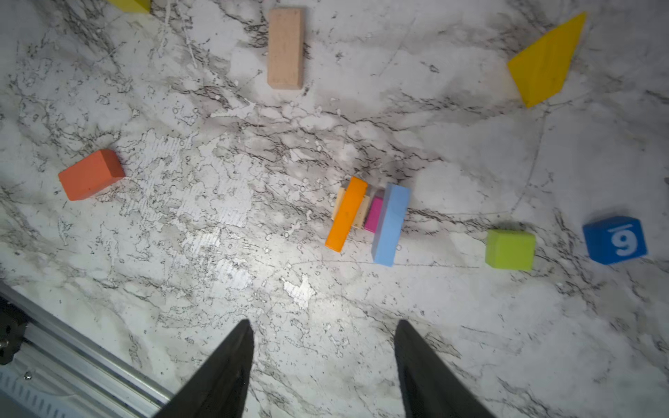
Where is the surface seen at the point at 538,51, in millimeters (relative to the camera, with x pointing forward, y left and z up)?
(168, -154, 101)

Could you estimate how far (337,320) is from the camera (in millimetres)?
242

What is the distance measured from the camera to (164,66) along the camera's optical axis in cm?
23.6

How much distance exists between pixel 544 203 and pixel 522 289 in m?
0.076

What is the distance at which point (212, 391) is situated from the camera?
0.206 ft

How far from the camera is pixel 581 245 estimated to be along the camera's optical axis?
20.6 centimetres

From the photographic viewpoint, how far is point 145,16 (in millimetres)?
233

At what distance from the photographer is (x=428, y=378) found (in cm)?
6.6

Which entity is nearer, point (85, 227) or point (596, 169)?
point (596, 169)

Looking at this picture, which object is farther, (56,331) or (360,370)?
(56,331)

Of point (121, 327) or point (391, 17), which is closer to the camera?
point (391, 17)

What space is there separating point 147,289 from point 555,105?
17.18 inches

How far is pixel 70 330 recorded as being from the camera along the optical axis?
28.6 centimetres

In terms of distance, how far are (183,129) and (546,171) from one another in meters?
0.344

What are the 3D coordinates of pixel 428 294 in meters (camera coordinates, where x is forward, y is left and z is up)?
(0.227, -0.100, -0.085)

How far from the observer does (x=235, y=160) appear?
0.779 feet

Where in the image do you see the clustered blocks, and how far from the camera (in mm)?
[387,224], 182 mm

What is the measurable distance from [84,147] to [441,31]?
0.379m
